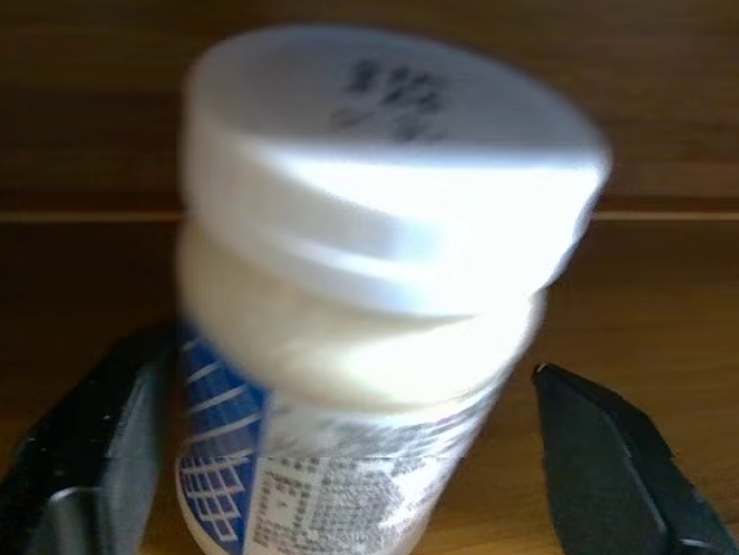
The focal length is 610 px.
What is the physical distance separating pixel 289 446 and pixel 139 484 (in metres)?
0.023

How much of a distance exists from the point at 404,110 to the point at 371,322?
27 millimetres

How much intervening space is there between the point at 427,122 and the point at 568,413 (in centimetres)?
5.3

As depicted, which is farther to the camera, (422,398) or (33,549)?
(422,398)

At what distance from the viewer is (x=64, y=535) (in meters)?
0.067

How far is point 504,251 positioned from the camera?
0.238ft

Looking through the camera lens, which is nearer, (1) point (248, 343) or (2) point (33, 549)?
(2) point (33, 549)

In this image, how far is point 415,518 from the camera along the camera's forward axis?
113mm

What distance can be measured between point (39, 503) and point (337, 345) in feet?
0.129

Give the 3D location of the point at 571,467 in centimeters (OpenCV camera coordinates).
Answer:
(3.2, 3.0, 9.7)

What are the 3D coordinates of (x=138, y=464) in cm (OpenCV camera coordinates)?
(-3.1, 2.5, 7.8)

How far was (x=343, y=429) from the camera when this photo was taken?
3.47 inches

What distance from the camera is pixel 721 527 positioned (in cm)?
7.6

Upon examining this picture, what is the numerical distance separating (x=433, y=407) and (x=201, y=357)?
1.40 inches

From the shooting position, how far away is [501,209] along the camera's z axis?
7.0 centimetres

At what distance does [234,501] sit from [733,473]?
139 mm

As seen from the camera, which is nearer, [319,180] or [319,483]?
[319,180]

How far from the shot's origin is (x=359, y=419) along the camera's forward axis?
0.087 meters

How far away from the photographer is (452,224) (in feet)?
0.220

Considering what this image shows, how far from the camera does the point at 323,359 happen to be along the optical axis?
78 millimetres

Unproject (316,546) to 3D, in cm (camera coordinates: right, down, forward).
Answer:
(-1.0, 4.8, 10.5)
